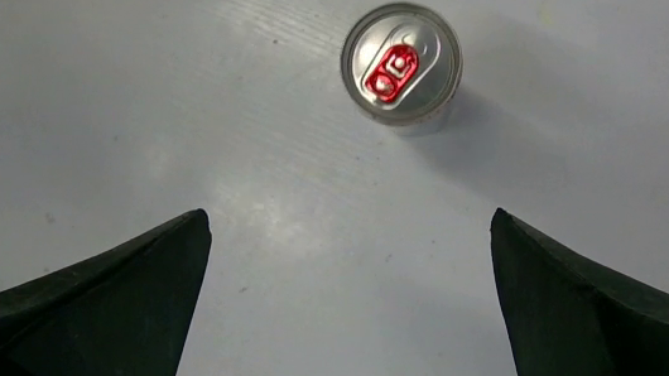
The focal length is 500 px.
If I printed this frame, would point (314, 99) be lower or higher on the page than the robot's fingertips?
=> Higher.
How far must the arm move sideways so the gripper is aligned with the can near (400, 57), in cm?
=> 2.0 cm right.
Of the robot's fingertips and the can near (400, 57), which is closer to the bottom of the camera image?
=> The robot's fingertips.
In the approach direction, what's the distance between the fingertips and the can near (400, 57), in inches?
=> 3.3 in.
